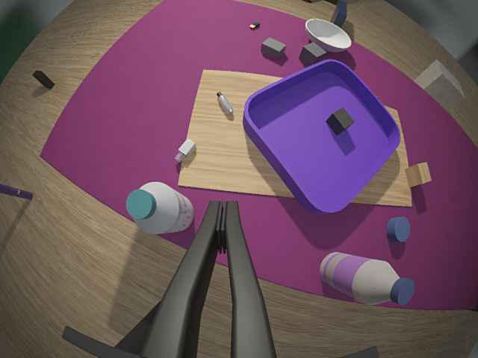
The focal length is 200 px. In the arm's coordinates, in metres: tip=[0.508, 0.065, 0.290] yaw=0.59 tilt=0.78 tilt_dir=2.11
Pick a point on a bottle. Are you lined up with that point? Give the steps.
Bottle: pixel (160, 209)
Where the gripper would land, going straight down: (228, 220)
Offset right in the picture ≈ -0.072 m
Offset up in the picture ≈ 0.007 m
Picture right, in the arm's axes = (cos(yaw), sin(yaw)) = (cos(0.59), sin(0.59)) = (0.831, 0.556)
Picture up, in the arm's axes = (-sin(yaw), cos(yaw)) = (-0.556, 0.831)
Move = offset right · picture right + offset up · picture up = -0.072 · (0.831, 0.556) + 0.007 · (-0.556, 0.831) = (-0.064, -0.034) m
Goal = tip + move = (0.508, 0.065) + (-0.064, -0.034) = (0.444, 0.031) m
Distance to move = √((-0.064)² + (-0.034)²) = 0.072 m
Lined up (within 0.02 m)? 0.072 ≥ 0.02, so no
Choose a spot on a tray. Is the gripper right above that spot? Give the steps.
Tray: pixel (312, 139)
Where the gripper would land, going straight down: (228, 220)
Offset right in the picture ≈ 0.156 m
Offset up in the picture ≈ 0.147 m
Picture right, in the arm's axes = (cos(yaw), sin(yaw)) = (cos(0.59), sin(0.59)) = (0.831, 0.556)
Picture up, in the arm's axes = (-sin(yaw), cos(yaw)) = (-0.556, 0.831)
Move = offset right · picture right + offset up · picture up = 0.156 · (0.831, 0.556) + 0.147 · (-0.556, 0.831) = (0.048, 0.209) m
Goal = tip + move = (0.508, 0.065) + (0.048, 0.209) = (0.556, 0.274) m
Distance to move = √(0.048² + 0.209²) = 0.214 m
Lined up (within 0.02 m)? 0.214 ≥ 0.02, so no
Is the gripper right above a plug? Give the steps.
Plug: pixel (185, 150)
Where the gripper would land, going straight down: (228, 220)
Offset right in the picture ≈ -0.073 m
Offset up in the picture ≈ 0.114 m
Picture right, in the arm's axes = (cos(yaw), sin(yaw)) = (cos(0.59), sin(0.59)) = (0.831, 0.556)
Picture up, in the arm's axes = (-sin(yaw), cos(yaw)) = (-0.556, 0.831)
Move = offset right · picture right + offset up · picture up = -0.073 · (0.831, 0.556) + 0.114 · (-0.556, 0.831) = (-0.124, 0.054) m
Goal = tip + move = (0.508, 0.065) + (-0.124, 0.054) = (0.384, 0.119) m
Distance to move = √((-0.124)² + 0.054²) = 0.135 m
Lined up (within 0.02 m)? 0.135 ≥ 0.02, so no
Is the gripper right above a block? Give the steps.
Block: pixel (340, 121)
Where the gripper would land, going straight down: (228, 220)
Offset right in the picture ≈ 0.206 m
Offset up in the picture ≈ 0.174 m
Picture right, in the arm's axes = (cos(yaw), sin(yaw)) = (cos(0.59), sin(0.59)) = (0.831, 0.556)
Picture up, in the arm's axes = (-sin(yaw), cos(yaw)) = (-0.556, 0.831)
Move = offset right · picture right + offset up · picture up = 0.206 · (0.831, 0.556) + 0.174 · (-0.556, 0.831) = (0.074, 0.259) m
Goal = tip + move = (0.508, 0.065) + (0.074, 0.259) = (0.582, 0.324) m
Distance to move = √(0.074² + 0.259²) = 0.269 m
Lined up (within 0.02 m)? 0.269 ≥ 0.02, so no
